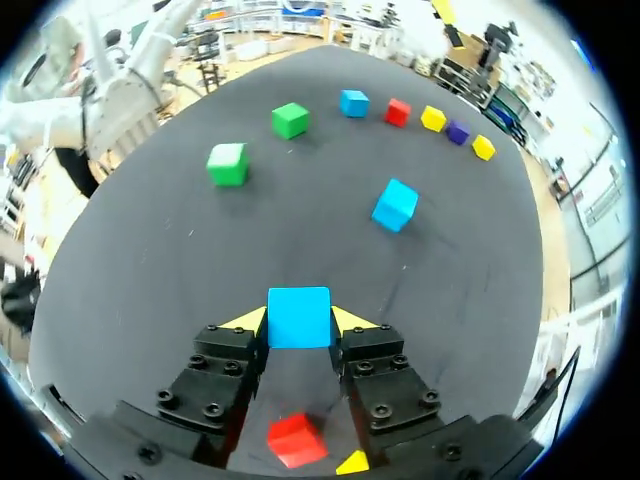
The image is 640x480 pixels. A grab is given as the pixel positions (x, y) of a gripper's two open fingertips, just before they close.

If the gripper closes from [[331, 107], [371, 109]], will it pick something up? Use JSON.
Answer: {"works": true}

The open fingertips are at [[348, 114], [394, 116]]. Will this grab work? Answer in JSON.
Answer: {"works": false, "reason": "blocked"}

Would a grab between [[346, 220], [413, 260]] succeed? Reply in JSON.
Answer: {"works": false, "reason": "misses"}

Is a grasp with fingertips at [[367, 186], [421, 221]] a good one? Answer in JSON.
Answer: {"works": true}

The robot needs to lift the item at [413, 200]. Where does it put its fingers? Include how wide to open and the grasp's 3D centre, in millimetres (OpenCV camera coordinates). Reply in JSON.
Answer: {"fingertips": [[368, 196], [413, 224]], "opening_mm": 53, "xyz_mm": [81, -22, 189]}

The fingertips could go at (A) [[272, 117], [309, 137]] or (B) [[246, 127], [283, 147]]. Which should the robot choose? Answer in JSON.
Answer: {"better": "A", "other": "misses"}

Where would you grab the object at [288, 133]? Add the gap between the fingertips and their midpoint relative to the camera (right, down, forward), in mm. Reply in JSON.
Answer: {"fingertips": [[257, 132], [321, 121]], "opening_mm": 81, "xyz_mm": [-19, -130, 233]}

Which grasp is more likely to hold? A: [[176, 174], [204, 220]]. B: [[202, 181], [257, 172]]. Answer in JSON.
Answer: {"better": "B", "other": "misses"}

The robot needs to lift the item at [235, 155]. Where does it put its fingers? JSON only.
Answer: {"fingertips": [[206, 171], [255, 170]]}

